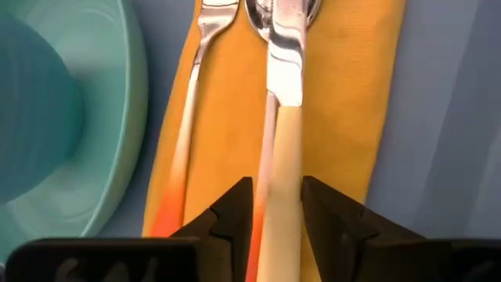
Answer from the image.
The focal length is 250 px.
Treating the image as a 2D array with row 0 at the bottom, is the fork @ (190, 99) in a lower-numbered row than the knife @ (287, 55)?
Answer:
Yes.
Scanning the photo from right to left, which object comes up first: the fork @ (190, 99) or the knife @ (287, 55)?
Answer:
The knife.
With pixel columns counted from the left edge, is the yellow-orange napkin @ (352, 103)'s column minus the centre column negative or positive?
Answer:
Positive.
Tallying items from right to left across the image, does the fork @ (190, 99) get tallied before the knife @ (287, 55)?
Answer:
No.
